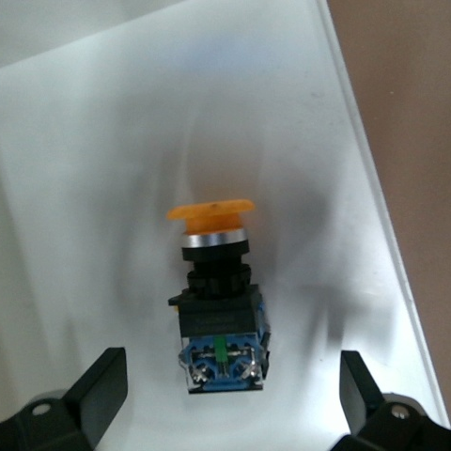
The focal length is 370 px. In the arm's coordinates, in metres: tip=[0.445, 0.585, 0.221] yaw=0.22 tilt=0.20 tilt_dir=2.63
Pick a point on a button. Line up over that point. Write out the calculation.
Button: at (219, 301)
Spot straight below the gripper: (236, 359)
Gap right in the image ≈ -0.004 m
Gap up in the image ≈ 0.029 m
Image right, in the arm's axes = (cos(yaw), sin(yaw)) = (cos(0.22), sin(0.22)) = (0.976, 0.218)
Image up, in the arm's axes = (-sin(yaw), cos(yaw)) = (-0.218, 0.976)
Move = gap right * image right + gap up * image up = -0.004 * (0.976, 0.218) + 0.029 * (-0.218, 0.976) = (-0.010, 0.027) m
Goal = tip + move = (0.445, 0.585) + (-0.010, 0.027) = (0.435, 0.612) m
Length of the move = sqrt((-0.010)^2 + 0.027^2) = 0.029 m
Lined up already (within 0.02 m)? 0.029 >= 0.02, so no
